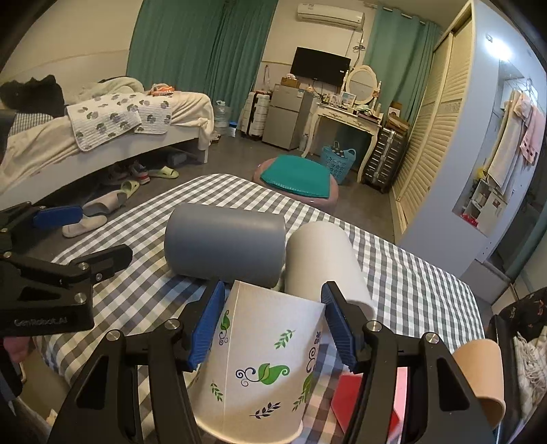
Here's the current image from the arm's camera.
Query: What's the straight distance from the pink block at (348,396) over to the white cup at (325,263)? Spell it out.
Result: one hundred four millimetres
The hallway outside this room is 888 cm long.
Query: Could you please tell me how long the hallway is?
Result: The hallway is 888 cm long.
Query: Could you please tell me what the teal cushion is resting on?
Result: The teal cushion is on top of a round, pinkish stool.
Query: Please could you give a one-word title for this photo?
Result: Bedroom
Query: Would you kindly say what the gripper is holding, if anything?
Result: A white cup with a leafy pattern
